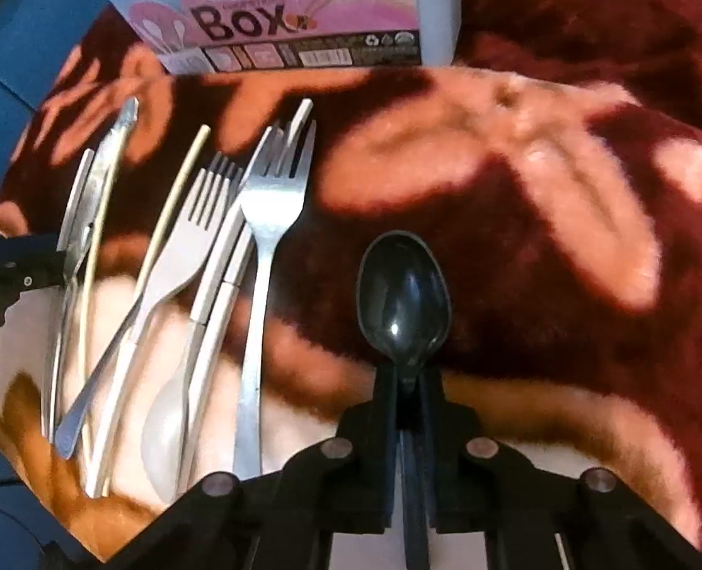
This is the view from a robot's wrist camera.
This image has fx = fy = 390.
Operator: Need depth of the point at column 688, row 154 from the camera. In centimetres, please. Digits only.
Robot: 11.1
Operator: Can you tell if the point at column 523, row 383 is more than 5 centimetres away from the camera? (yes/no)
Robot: yes
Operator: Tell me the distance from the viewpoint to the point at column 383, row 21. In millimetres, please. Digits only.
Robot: 138
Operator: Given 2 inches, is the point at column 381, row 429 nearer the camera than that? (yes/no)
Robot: no
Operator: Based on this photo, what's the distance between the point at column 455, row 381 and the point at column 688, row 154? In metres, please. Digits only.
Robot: 0.140
